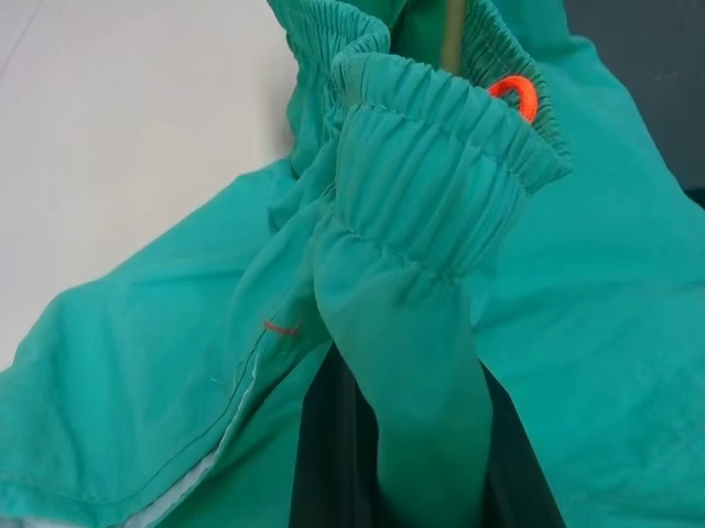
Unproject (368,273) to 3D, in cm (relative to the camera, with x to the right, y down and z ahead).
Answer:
(0.2, 0.1, 6.1)

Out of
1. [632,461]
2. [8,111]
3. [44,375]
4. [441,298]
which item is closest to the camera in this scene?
[441,298]

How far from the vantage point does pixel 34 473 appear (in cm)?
12.3

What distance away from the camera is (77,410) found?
0.450 ft

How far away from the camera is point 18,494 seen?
11.9 cm

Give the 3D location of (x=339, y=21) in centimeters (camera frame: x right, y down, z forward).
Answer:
(-0.3, -5.9, 10.3)

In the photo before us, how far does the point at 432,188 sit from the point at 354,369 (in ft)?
0.090

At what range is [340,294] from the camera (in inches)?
2.42

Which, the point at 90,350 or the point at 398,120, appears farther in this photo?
the point at 90,350

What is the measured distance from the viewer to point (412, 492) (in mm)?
58

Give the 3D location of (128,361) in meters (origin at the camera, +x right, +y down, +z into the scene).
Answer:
(-0.076, 0.032, 0.146)

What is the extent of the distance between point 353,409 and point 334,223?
0.087ft

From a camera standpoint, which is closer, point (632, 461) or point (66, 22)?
point (632, 461)

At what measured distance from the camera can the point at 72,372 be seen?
0.483ft

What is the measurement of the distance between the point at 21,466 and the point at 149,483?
0.045m

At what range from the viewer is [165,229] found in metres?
0.212

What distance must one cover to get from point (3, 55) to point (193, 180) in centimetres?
24.0

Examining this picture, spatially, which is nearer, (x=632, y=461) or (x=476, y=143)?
(x=476, y=143)

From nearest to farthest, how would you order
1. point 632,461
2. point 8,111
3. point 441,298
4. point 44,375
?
1. point 441,298
2. point 632,461
3. point 44,375
4. point 8,111

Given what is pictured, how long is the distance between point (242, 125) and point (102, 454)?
185 millimetres

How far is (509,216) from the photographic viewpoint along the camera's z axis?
61 millimetres

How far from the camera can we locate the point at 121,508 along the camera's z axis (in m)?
0.112
